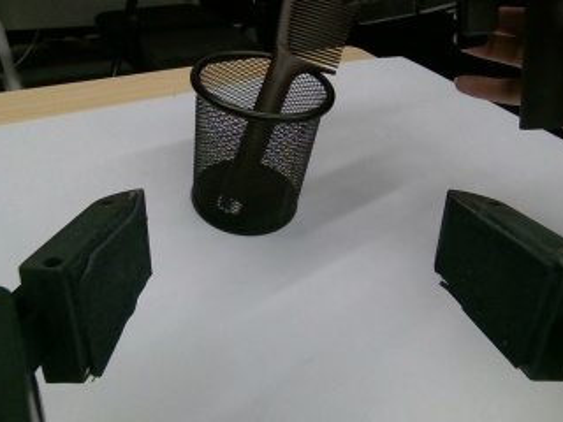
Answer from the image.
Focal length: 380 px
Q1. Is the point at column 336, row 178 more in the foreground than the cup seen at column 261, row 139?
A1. Nope.

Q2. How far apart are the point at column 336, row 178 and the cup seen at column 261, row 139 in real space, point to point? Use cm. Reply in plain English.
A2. About 13.7 centimetres, straight-line.

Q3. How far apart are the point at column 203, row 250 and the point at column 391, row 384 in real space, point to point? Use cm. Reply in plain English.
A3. The distance is about 13.8 centimetres.

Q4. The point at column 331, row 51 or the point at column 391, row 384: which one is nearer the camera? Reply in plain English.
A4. The point at column 391, row 384 is closer to the camera.

